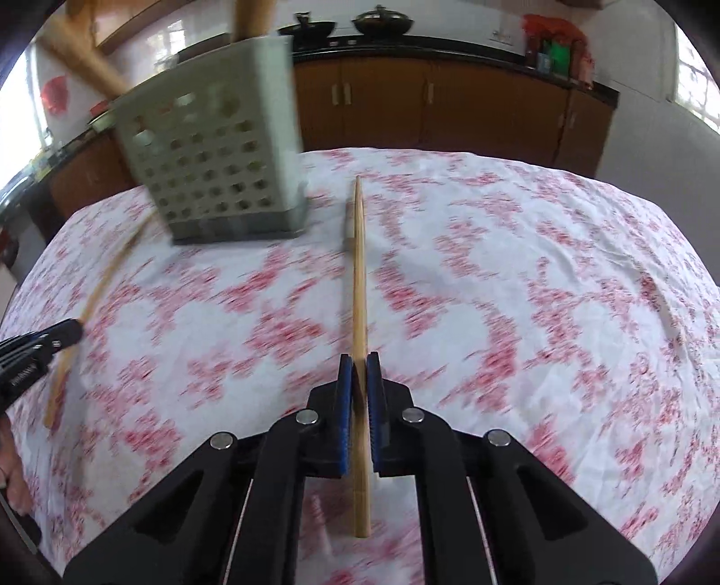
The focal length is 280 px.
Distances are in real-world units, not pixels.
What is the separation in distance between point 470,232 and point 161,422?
0.242 m

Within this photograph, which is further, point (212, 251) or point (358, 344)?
point (212, 251)

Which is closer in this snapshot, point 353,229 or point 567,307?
point 567,307

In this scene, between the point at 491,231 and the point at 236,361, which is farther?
the point at 491,231

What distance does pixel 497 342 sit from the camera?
0.446ft

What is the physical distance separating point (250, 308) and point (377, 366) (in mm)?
91

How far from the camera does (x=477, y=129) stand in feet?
3.685

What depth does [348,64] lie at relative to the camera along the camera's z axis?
92.6 cm

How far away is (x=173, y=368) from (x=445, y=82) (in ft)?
4.584

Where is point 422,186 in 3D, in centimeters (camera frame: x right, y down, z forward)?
(5.9, -9.9, 24.4)

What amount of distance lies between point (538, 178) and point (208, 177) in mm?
352

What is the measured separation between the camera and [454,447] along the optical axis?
0.063 m

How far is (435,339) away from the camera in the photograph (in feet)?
0.460

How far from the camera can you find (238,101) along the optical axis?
0.119 m

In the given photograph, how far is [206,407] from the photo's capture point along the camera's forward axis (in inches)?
4.64

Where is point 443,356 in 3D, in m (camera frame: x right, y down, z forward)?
(0.042, 0.032, 0.134)

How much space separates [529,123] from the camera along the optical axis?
3.399 ft
